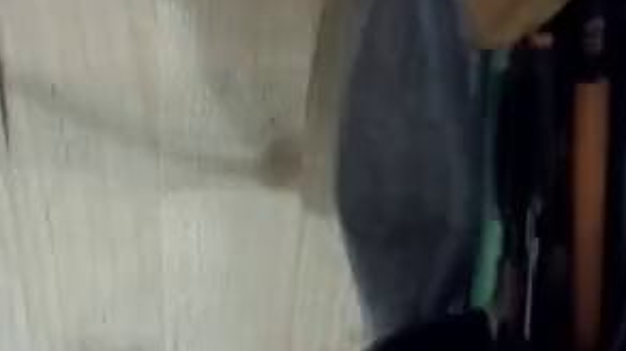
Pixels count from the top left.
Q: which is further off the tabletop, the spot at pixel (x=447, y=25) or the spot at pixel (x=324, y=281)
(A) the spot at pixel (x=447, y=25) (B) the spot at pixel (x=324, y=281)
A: (A)
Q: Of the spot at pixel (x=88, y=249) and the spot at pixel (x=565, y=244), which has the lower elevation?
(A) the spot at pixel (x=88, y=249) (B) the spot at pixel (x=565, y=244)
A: (A)
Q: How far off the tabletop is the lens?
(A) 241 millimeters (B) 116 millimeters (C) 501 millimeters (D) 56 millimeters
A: (A)
